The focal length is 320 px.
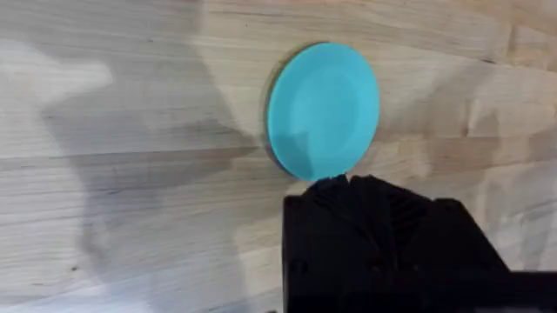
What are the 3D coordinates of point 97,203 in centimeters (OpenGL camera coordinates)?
(-11.3, -2.7, -20.0)

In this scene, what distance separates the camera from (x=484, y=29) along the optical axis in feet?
1.159

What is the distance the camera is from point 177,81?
0.677 ft

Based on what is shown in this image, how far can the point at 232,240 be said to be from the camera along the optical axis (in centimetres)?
25.8

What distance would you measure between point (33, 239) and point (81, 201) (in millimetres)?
33

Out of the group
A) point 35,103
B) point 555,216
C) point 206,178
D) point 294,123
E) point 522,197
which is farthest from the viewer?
point 555,216

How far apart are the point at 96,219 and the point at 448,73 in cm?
35.7

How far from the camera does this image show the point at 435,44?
0.321 metres

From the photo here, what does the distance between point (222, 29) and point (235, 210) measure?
0.134 meters

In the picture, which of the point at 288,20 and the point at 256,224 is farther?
the point at 256,224

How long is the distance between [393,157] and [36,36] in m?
0.306

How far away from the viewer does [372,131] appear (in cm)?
29.3

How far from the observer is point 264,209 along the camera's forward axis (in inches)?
10.50

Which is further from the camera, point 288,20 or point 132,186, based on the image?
point 288,20

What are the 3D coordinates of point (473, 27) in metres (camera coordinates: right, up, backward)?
(0.213, 0.143, -0.343)

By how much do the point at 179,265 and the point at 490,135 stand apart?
412 mm

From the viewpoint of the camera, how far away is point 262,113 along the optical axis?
0.243 meters

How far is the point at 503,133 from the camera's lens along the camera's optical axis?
0.434 m

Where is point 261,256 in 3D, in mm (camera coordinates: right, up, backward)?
(-13, -85, -278)

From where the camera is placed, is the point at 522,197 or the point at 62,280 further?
the point at 522,197

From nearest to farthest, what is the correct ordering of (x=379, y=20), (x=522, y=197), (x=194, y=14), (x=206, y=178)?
(x=194, y=14)
(x=206, y=178)
(x=379, y=20)
(x=522, y=197)

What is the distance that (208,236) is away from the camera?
9.70 inches

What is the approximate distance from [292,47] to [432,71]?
0.564ft
